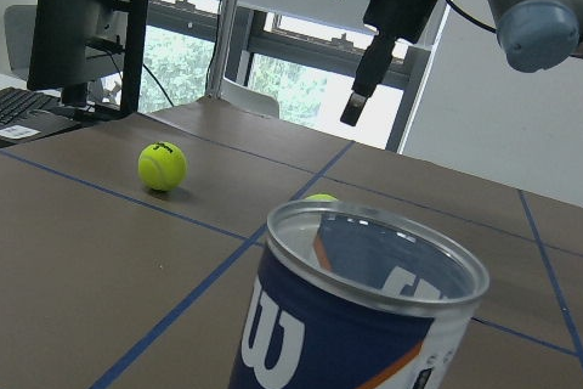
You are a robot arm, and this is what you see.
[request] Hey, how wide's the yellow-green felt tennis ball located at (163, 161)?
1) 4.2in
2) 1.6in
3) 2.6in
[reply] 3)
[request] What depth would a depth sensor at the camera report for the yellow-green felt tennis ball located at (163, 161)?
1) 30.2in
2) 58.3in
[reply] 1)
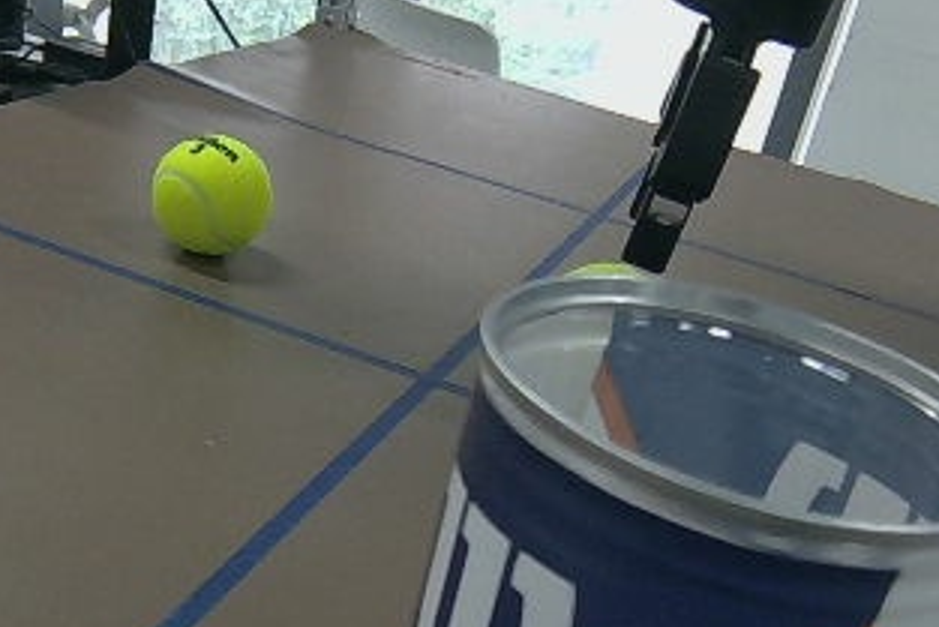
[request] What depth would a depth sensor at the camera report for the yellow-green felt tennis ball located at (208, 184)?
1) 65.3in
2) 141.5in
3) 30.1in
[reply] 3)
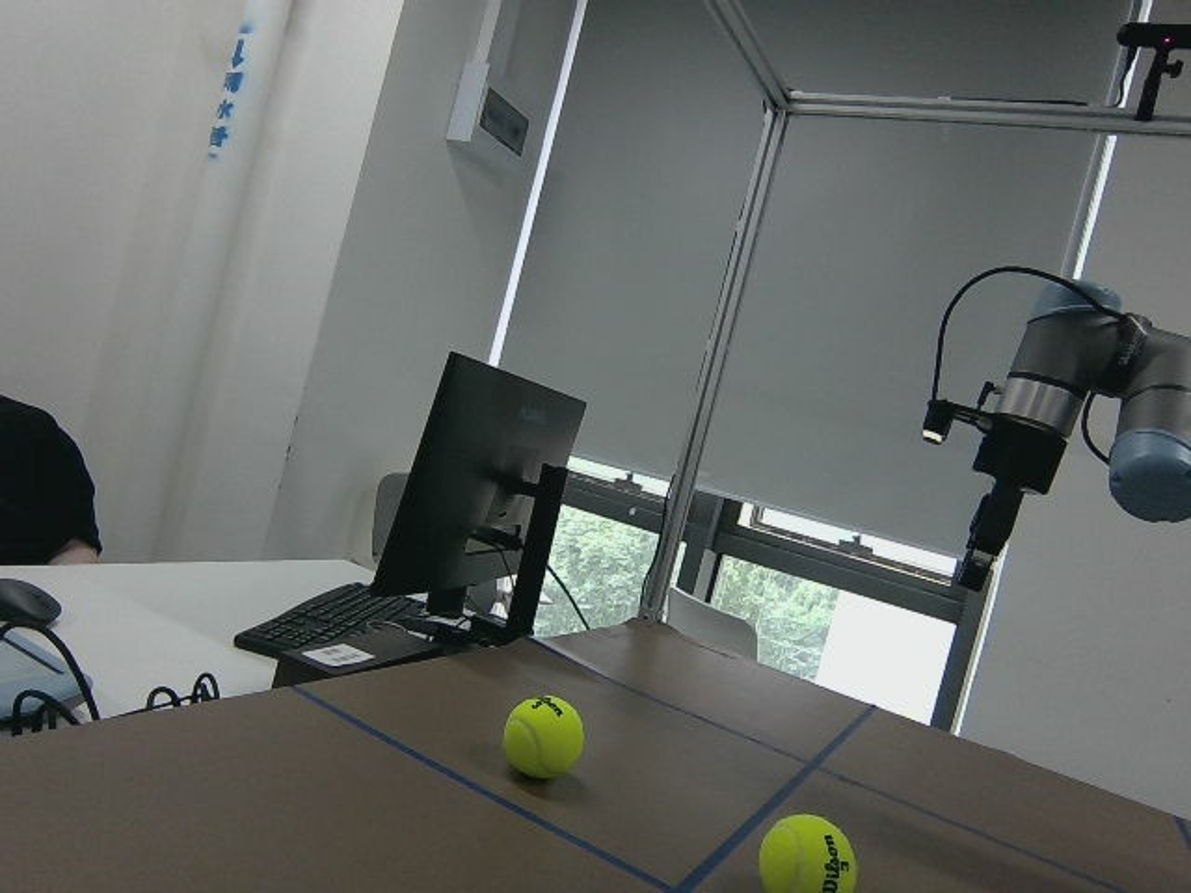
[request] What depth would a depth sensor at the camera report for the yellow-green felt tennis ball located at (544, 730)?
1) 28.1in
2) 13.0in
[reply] 1)
